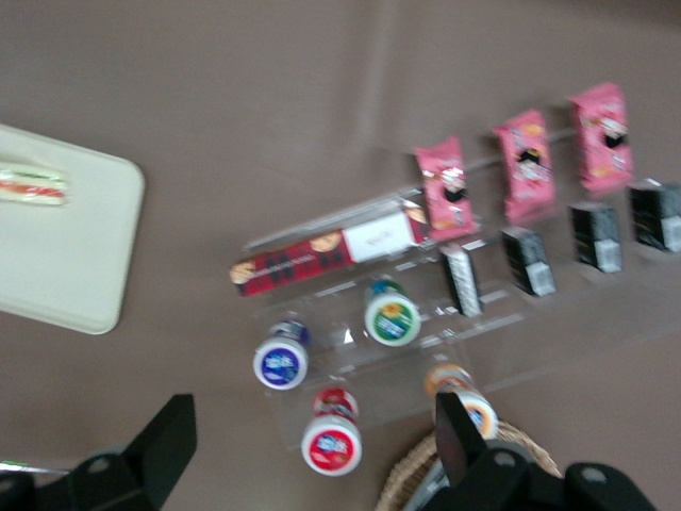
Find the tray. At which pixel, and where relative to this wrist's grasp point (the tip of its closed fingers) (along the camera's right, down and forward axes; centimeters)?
(81, 267), offset (-38.2, -3.6, 44.9)

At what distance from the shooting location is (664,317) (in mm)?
599

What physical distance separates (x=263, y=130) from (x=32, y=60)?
0.332 meters

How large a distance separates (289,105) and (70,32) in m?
0.315

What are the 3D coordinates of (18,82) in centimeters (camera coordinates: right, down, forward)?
(-45.5, -24.2, 56.7)

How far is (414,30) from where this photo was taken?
0.546 meters

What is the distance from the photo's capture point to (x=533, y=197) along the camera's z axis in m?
0.510

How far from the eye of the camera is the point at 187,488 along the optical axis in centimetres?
66.0

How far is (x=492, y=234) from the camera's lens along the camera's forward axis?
58.1cm

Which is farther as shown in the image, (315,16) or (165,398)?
(165,398)

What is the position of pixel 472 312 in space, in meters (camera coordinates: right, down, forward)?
(0.143, 0.063, 0.457)

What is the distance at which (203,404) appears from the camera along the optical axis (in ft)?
2.088

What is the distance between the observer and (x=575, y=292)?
59.4 centimetres

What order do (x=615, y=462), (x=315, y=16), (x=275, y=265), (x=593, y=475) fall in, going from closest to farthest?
(x=593, y=475) → (x=275, y=265) → (x=315, y=16) → (x=615, y=462)

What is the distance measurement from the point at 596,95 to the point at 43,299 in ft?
2.682

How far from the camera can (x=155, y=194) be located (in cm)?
58.7

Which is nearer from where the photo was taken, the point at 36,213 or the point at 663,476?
the point at 36,213

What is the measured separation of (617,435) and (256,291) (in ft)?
1.953
